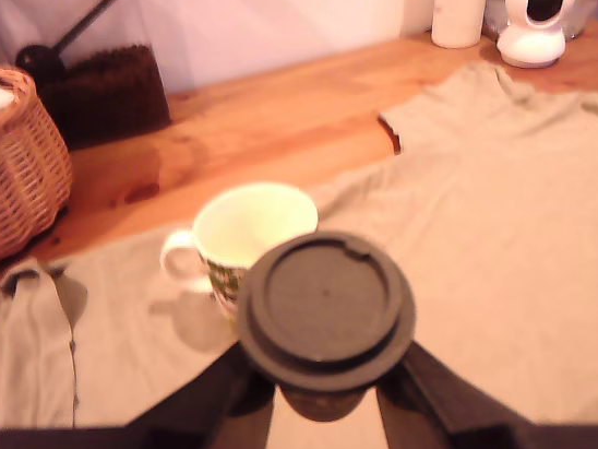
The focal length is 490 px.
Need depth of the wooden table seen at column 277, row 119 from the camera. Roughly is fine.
593 mm.

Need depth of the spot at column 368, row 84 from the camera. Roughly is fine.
646 mm.

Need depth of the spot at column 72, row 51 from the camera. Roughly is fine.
579 mm.

